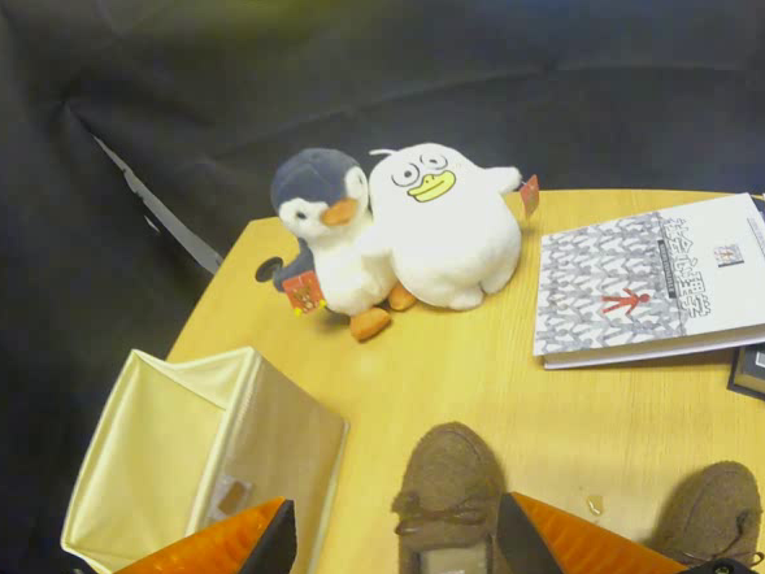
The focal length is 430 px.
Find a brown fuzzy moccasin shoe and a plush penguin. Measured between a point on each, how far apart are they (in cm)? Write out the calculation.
Brown fuzzy moccasin shoe: pixel (453, 570), depth ≈ 26.9 cm
Plush penguin: pixel (448, 230), depth ≈ 39.9 cm
Gap in the image plane ≈ 31.6 cm
Depth gap = 39.9 − 26.9 = 13.0 cm
Total distance = √(gap in the image plane² + depth gap²) = √(31.6² + 13.0²) = 34.2 cm
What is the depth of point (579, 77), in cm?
43.2
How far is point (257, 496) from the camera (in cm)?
30.0
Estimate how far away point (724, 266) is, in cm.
29.1
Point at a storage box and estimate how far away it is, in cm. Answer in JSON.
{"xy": [217, 440], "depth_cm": 27.5}
